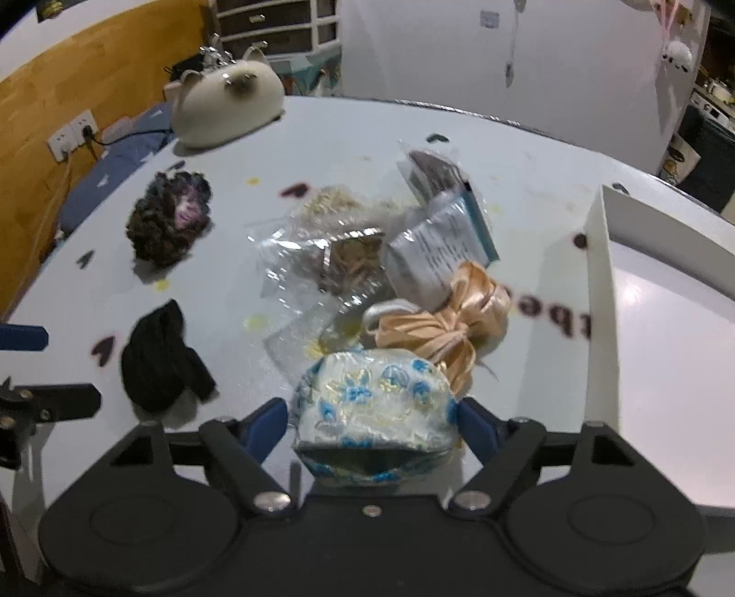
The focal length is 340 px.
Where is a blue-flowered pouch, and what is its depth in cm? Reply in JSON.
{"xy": [373, 417], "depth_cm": 13.0}
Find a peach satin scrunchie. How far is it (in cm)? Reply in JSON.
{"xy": [478, 307], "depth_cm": 20.2}
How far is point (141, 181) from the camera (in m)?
0.377
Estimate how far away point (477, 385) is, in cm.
20.9
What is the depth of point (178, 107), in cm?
35.6
